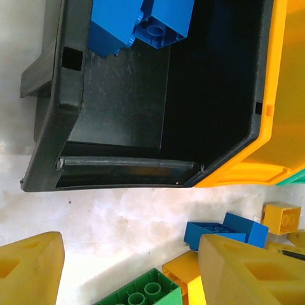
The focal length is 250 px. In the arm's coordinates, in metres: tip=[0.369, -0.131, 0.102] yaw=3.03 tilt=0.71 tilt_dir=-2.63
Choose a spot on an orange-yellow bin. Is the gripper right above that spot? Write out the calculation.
Orange-yellow bin: pixel (298, 95)
Going straight down, the gripper lands at: (55, 198)
Gap right in the image ≈ 0.210 m
Gap up in the image ≈ 0.081 m
Image right, in the arm's axes = (cos(yaw), sin(yaw)) = (cos(3.03), sin(3.03)) = (-0.994, 0.111)
Image up, in the arm's axes = (-sin(yaw), cos(yaw)) = (-0.111, -0.994)
Move = gap right × image right + gap up × image up = 0.210 × (-0.994, 0.111) + 0.081 × (-0.111, -0.994) = (-0.218, -0.057) m
Target = tip + move = (0.369, -0.131) + (-0.218, -0.057) = (0.151, -0.188) m
Distance to move = √((-0.218)² + (-0.057)²) = 0.225 m
Lined up (within 0.02 m)? 0.225 ≥ 0.02, so no
